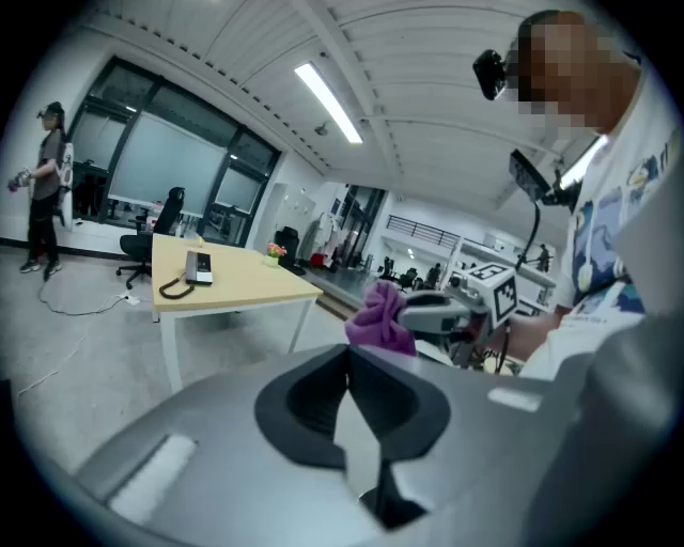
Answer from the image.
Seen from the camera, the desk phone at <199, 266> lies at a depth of 0.6 m.
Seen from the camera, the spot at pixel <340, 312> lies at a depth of 2.4 m.
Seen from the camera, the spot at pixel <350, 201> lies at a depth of 5.0 m.
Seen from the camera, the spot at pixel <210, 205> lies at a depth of 2.0 m.
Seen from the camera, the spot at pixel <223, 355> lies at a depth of 1.0 m.
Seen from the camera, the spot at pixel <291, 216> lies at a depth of 2.7 m.
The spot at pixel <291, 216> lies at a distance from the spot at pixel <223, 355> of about 2.4 m.
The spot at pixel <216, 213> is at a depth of 2.3 m.
